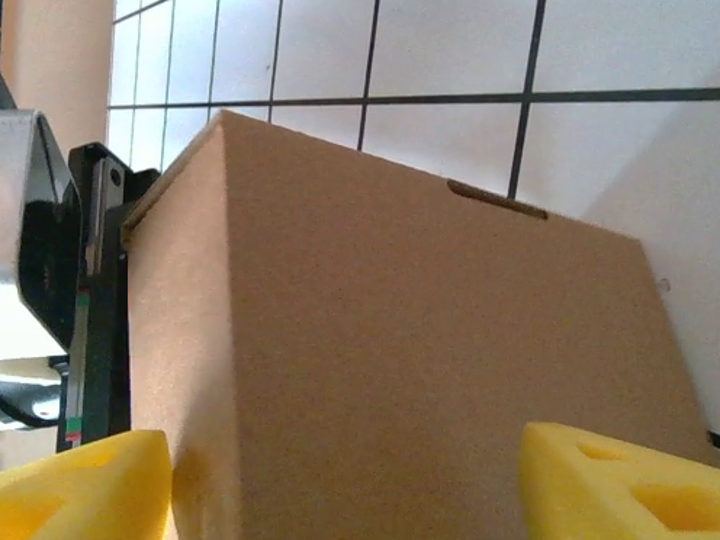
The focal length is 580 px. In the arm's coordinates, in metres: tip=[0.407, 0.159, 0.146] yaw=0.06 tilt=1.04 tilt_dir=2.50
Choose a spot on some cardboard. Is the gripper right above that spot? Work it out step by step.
Cardboard: pixel (354, 327)
Going straight down, the gripper lands at: (419, 441)
Offset right in the image ≈ -0.003 m
Offset up in the image ≈ 0.021 m
Image right, in the arm's axes = (cos(yaw), sin(yaw)) = (cos(0.06), sin(0.06)) = (0.998, 0.060)
Image up, in the arm's axes = (-sin(yaw), cos(yaw)) = (-0.060, 0.998)
Move = offset right × image right + offset up × image up = -0.003 × (0.998, 0.060) + 0.021 × (-0.060, 0.998) = (-0.004, 0.021) m
Goal = tip + move = (0.407, 0.159) + (-0.004, 0.021) = (0.403, 0.180) m
Length of the move = √((-0.004)² + 0.021²) = 0.021 m
Lined up (within 0.02 m)? 0.021 ≥ 0.02, so no
